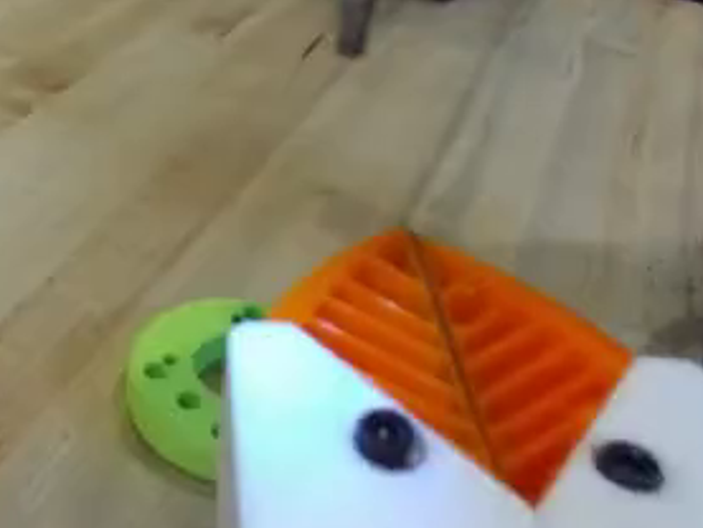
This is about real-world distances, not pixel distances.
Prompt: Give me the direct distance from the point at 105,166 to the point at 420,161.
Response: Around 193 millimeters.

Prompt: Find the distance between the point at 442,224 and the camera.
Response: That's 524 millimeters.

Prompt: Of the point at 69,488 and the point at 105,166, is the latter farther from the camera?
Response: Yes

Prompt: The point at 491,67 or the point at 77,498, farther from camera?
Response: It would be the point at 491,67.

